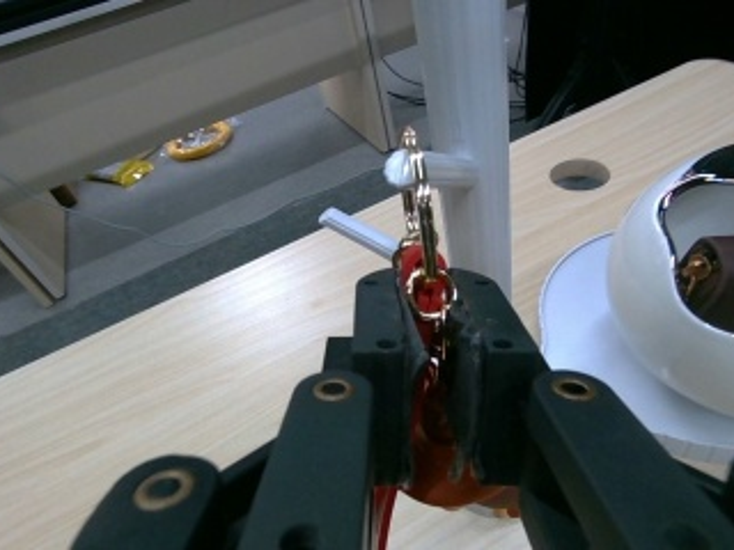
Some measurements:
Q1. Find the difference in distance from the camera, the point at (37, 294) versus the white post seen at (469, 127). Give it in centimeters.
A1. 140.9 cm

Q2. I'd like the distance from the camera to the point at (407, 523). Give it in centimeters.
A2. 25.0 cm

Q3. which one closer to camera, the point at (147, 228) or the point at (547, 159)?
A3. the point at (547, 159)

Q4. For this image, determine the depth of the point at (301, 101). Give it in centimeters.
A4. 237.9 cm

